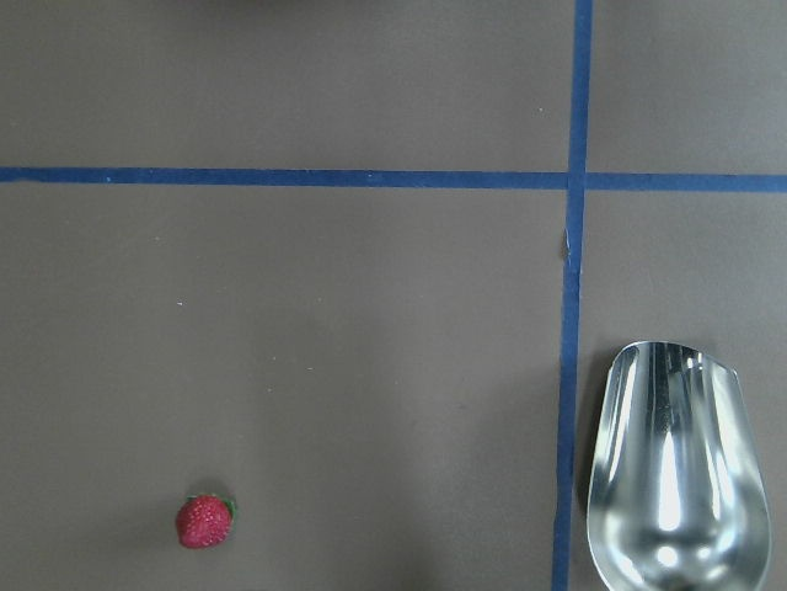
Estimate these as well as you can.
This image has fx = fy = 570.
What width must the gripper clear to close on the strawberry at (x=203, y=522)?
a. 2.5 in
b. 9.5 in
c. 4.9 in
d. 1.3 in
d

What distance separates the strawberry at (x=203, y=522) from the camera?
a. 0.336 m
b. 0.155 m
a

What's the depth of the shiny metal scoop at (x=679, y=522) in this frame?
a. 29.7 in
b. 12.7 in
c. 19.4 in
b

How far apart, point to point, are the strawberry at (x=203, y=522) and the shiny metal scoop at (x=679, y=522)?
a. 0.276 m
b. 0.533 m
a

